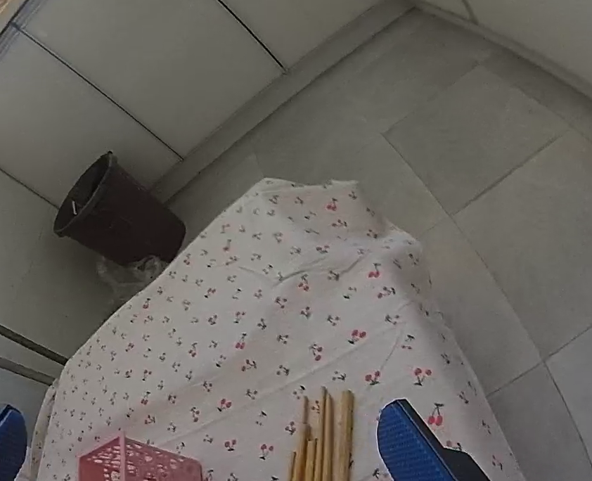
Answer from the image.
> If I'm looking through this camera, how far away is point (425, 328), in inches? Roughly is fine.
~14 in
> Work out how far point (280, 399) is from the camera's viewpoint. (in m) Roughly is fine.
~0.37 m
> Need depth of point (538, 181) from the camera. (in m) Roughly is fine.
~0.63 m
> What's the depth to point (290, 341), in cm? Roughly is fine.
~40 cm
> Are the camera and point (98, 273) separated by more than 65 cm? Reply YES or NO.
YES
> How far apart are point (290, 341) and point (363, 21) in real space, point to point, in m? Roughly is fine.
~1.04 m
